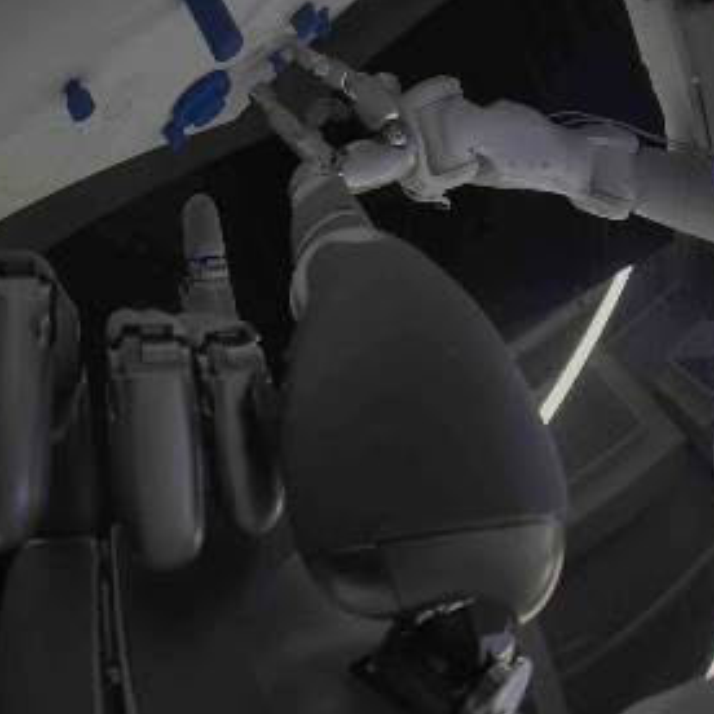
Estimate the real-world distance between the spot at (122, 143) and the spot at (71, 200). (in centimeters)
7.8 centimeters
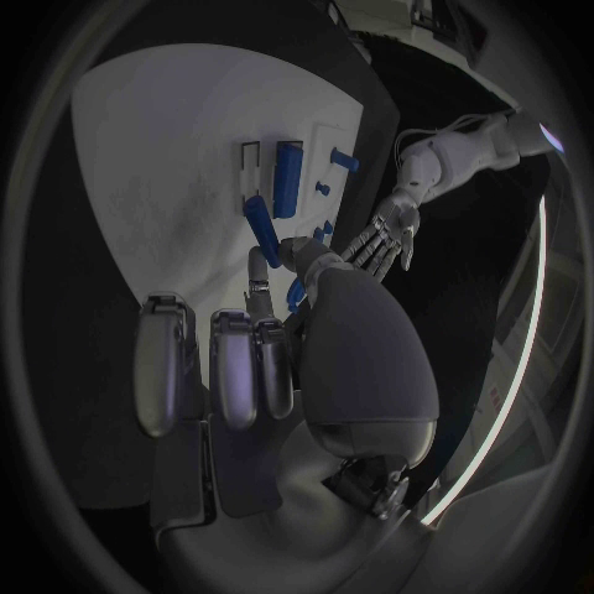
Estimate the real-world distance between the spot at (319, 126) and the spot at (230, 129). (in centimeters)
13.5 centimeters
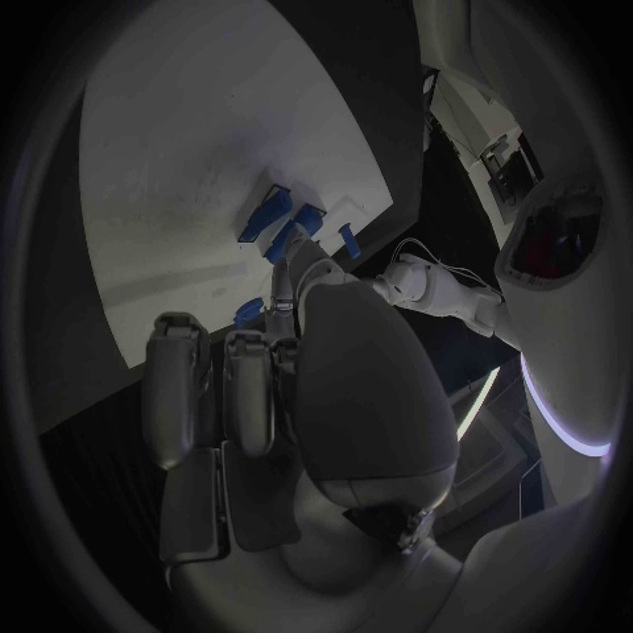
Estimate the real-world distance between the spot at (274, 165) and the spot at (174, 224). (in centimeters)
9.2 centimeters
